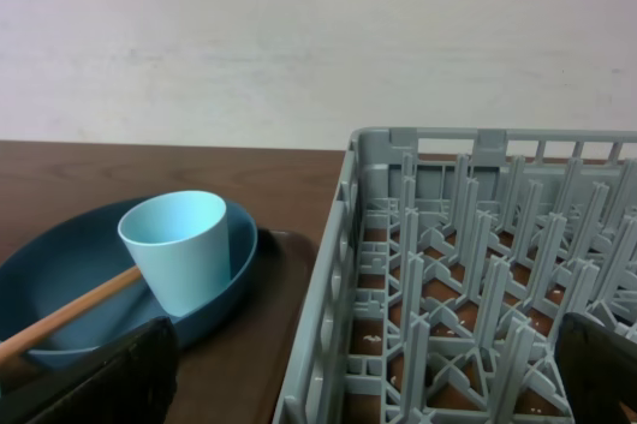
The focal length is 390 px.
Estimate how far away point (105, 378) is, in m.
0.073
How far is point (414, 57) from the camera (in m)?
0.539
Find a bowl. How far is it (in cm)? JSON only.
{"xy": [71, 260], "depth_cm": 33.9}
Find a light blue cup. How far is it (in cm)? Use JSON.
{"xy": [173, 230], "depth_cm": 31.0}
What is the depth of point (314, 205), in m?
0.477
